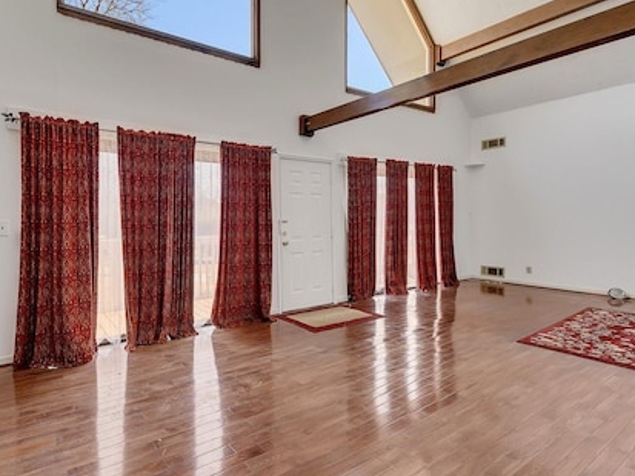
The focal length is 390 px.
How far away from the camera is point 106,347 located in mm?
3363

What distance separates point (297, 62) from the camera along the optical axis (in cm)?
493

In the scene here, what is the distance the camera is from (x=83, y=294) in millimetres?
3047

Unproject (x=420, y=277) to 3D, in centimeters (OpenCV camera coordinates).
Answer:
(158, 62, 675)

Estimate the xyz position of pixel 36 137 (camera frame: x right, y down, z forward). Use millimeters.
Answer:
(-2340, -837, 2810)

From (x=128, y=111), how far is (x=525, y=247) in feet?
22.2

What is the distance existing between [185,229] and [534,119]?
248 inches

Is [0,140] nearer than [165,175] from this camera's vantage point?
Yes

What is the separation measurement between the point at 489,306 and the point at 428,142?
287 cm

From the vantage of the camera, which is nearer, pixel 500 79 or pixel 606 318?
pixel 606 318

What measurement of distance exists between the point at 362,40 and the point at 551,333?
4530mm

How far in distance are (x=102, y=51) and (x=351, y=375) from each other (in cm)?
361

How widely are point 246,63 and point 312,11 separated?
141 centimetres

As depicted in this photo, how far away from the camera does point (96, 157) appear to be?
10.2 feet

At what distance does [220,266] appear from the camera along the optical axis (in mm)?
4183

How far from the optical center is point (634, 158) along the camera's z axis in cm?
641

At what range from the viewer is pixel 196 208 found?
3.99 m

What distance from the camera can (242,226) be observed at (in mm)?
4318

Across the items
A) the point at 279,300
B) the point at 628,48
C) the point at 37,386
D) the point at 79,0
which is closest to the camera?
the point at 37,386

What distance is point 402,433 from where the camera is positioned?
7.80ft

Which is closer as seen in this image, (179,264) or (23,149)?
(23,149)

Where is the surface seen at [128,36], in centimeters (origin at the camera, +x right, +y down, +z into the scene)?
(-185, -197, 342)

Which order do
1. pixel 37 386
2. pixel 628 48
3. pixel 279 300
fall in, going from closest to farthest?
pixel 37 386
pixel 279 300
pixel 628 48
